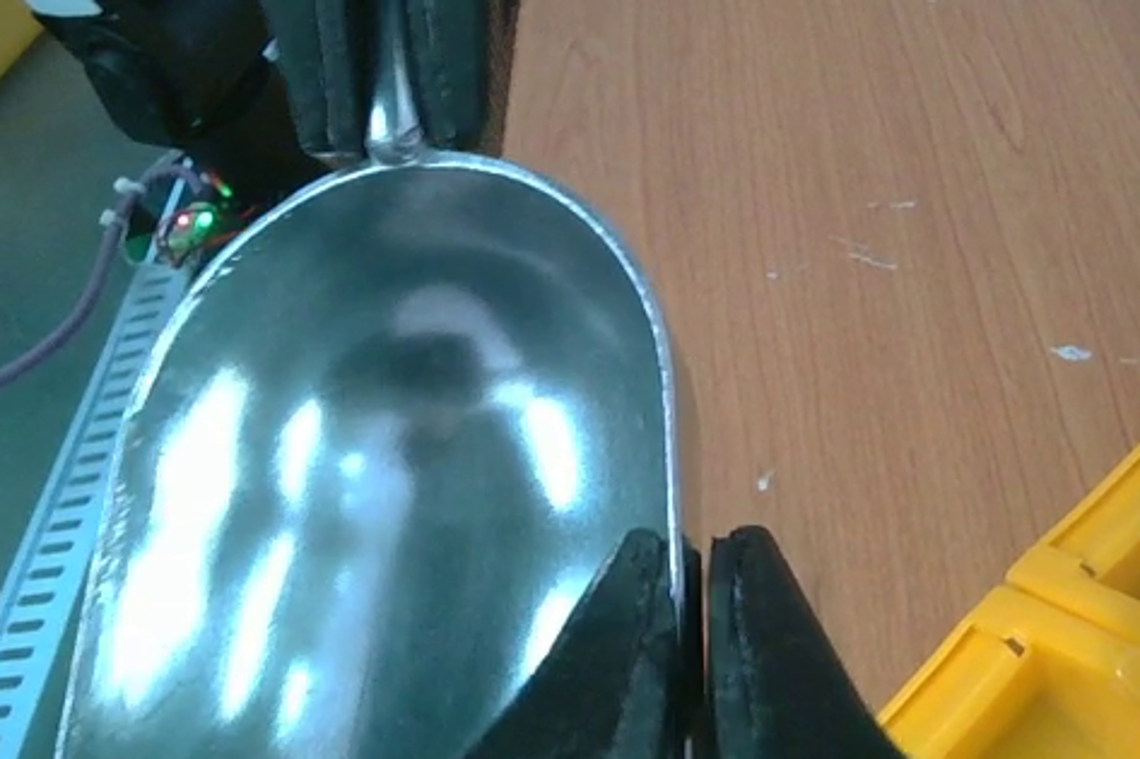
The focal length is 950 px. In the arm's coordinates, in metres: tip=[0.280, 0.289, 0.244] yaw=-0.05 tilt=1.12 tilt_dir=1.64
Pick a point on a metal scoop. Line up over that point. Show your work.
Metal scoop: at (398, 430)
Going straight down, the gripper lands at: (703, 583)
Gap right in the image ≈ -0.040 m
Gap up in the image ≈ 0.023 m
Image right, in the arm's axes = (cos(yaw), sin(yaw)) = (cos(-0.05), sin(-0.05)) = (0.999, -0.050)
Image up, in the arm's axes = (-sin(yaw), cos(yaw)) = (0.050, 0.999)
Move = gap right · image right + gap up · image up = -0.040 · (0.999, -0.050) + 0.023 · (0.050, 0.999) = (-0.039, 0.025) m
New position = tip + move = (0.280, 0.289) + (-0.039, 0.025) = (0.241, 0.314) m
Length of the move = √((-0.039)² + 0.025²) = 0.046 m
Lined up to begin with (within 0.02 m)? 0.046 ≥ 0.02, so no
